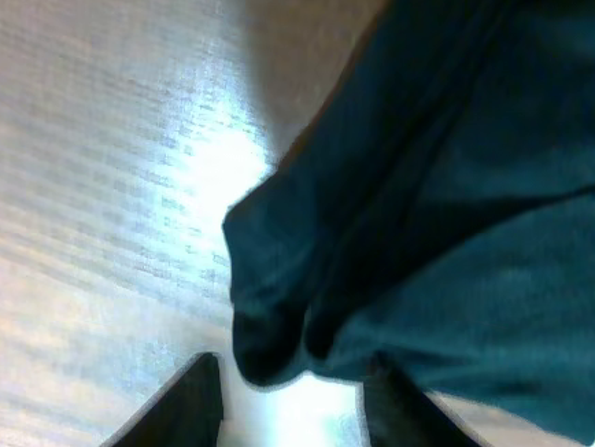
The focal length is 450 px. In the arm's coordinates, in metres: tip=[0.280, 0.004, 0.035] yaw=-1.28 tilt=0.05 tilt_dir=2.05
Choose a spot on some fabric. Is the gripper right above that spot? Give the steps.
Fabric: at (479, 239)
Where the gripper would land: (296, 268)
Error right in the picture: about 0.049 m
Error up in the picture: about 0.014 m
Picture right, in the arm's axes = (cos(yaw), sin(yaw)) = (cos(-1.28), sin(-1.28)) = (0.287, -0.958)
Picture up, in the arm's axes = (-sin(yaw), cos(yaw)) = (0.958, 0.287)
Move = error right * picture right + error up * picture up = 0.049 * (0.287, -0.958) + 0.014 * (0.958, 0.287) = (0.027, -0.043) m
New position = tip + move = (0.280, 0.004) + (0.027, -0.043) = (0.307, -0.039) m
Distance to move = sqrt(0.027^2 + (-0.043)^2) = 0.051 m
Lined up (within 0.02 m)? 0.051 >= 0.02, so no
